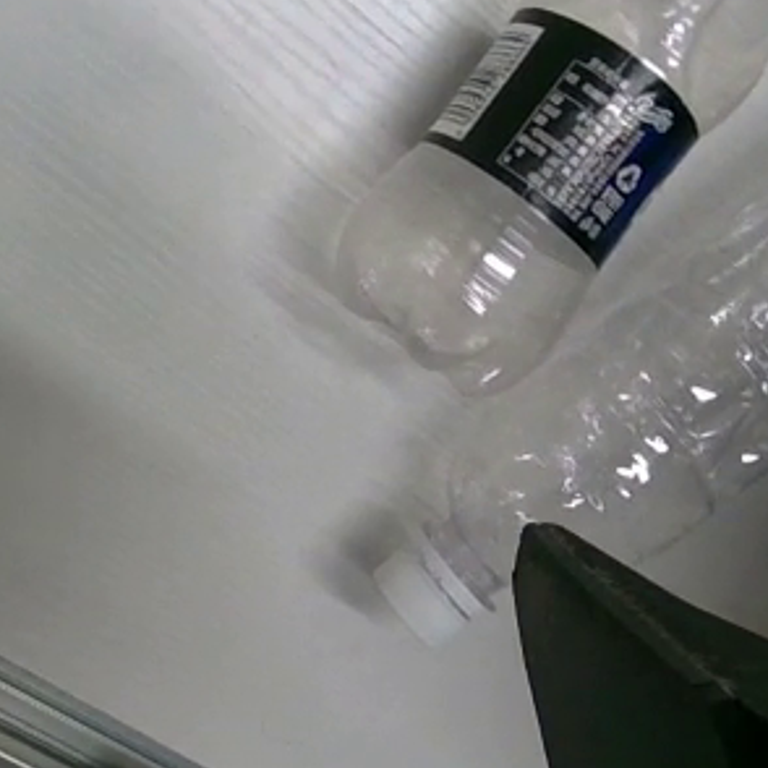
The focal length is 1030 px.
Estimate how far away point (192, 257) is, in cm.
29.4
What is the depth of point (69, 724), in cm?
34.1
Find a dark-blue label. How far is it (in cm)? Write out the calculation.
Pixel: (562, 116)
Opposite edges: (481, 60), (651, 186)
Size in the image = √((651 − 481)² + (186 − 60)²) = 212 px
Physical size ≈ 5.2 cm
Depth = focal length × physical size / size in the image = 1030 × 5.2 / 212 = 25.3 cm
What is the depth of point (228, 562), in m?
0.329
